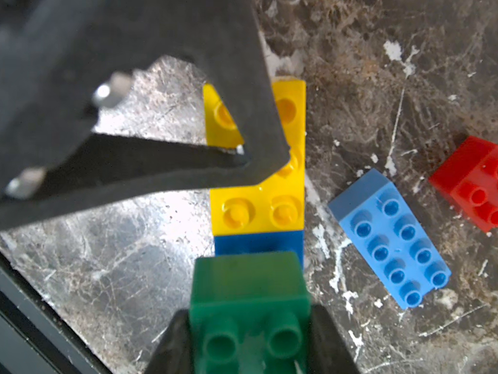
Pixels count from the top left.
### From fingertips to the yellow studded plastic brick at (263, 207), what's the distance in mm?
around 33 mm

### Estimate the left/right move needed to align the gripper with the blue brick at (373, 213). (Unit: mm)
right: 58 mm

### What is the Euclidean distance from the gripper fingertips to the green brick at (250, 298) in mm?
around 16 mm

### Along the approach axis, how far is the blue brick at (373, 213) ahead of the jaws in mm?
around 65 mm

